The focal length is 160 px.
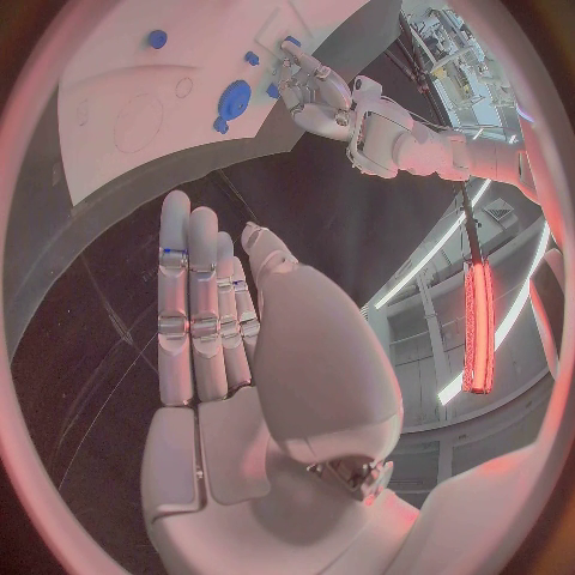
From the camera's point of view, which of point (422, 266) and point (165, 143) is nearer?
point (165, 143)

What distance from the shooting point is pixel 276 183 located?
35.86 inches

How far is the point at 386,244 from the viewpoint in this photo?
3.337ft

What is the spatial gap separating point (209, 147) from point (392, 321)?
303.1 centimetres

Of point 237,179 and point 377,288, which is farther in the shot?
point 377,288

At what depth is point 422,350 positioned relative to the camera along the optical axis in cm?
189.2

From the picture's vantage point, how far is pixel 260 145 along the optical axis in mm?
416

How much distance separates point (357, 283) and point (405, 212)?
1.849ft

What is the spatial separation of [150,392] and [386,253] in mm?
1532

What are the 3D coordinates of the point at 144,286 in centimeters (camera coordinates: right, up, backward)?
(-57.5, 0.0, -52.8)

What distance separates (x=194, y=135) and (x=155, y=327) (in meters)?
0.602

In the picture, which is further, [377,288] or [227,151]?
[377,288]

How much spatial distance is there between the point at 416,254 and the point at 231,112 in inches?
112.39

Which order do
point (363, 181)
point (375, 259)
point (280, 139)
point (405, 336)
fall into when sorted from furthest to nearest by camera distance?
point (405, 336)
point (375, 259)
point (363, 181)
point (280, 139)

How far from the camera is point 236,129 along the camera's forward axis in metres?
0.268

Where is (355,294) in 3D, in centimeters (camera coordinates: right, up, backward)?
(59.1, -4.7, -122.3)

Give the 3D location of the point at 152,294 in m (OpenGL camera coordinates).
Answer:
(-0.543, -0.024, -0.549)

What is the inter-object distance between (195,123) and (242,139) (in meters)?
0.172

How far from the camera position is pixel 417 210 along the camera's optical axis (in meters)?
0.870

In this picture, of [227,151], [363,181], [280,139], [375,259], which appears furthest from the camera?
[375,259]

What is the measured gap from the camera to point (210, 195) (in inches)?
32.59

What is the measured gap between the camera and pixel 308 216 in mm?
990

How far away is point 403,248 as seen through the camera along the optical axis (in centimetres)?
100.9
